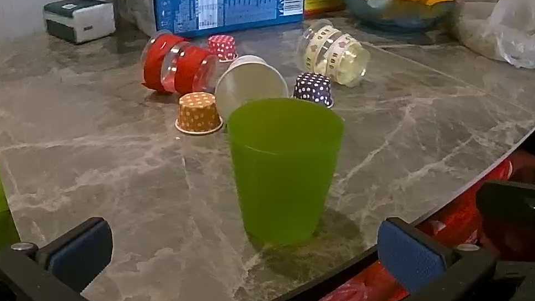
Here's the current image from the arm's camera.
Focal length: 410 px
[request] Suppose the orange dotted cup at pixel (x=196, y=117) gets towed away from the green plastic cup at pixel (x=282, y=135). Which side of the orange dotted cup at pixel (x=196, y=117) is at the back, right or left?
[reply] Right.
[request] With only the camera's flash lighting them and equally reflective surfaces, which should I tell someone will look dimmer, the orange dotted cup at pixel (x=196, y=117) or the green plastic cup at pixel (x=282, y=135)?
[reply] The orange dotted cup.
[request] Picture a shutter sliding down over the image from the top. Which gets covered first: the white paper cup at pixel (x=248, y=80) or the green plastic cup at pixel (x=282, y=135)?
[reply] The white paper cup.
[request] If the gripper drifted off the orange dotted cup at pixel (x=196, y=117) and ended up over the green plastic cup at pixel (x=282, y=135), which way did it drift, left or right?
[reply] Right.
